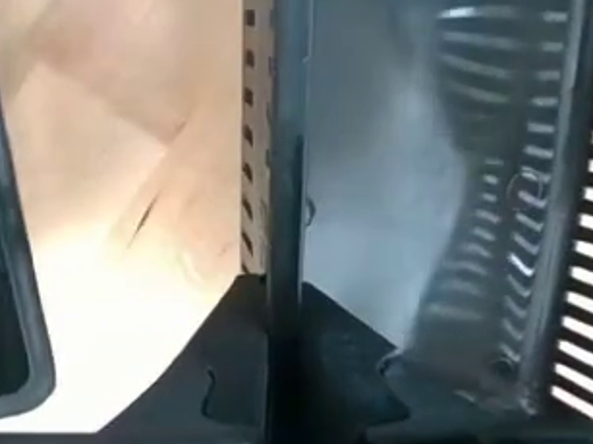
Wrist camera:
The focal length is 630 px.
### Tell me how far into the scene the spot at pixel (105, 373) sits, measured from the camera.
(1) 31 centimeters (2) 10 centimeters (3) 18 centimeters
3

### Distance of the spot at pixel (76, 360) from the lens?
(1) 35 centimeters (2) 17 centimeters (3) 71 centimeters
2

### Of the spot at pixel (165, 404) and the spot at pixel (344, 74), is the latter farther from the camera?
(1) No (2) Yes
2

